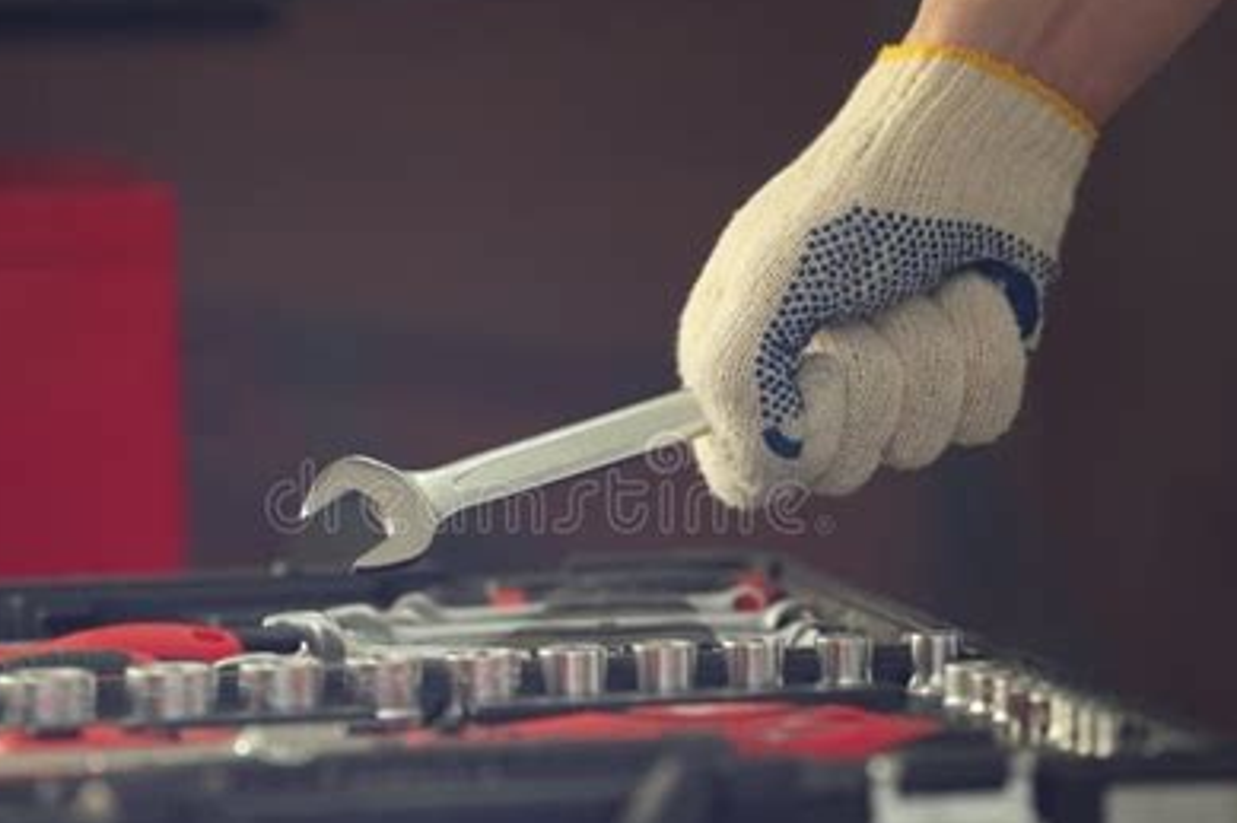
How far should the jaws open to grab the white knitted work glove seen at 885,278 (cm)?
9.6 centimetres

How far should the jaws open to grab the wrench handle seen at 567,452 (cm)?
1.4 centimetres

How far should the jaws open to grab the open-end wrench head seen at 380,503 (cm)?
3.8 centimetres

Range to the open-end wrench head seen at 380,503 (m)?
Approximately 1.564 metres.

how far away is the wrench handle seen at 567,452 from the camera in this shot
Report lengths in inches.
60.9 inches or so.

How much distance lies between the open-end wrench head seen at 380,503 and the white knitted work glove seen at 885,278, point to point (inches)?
Roughly 6.5 inches.

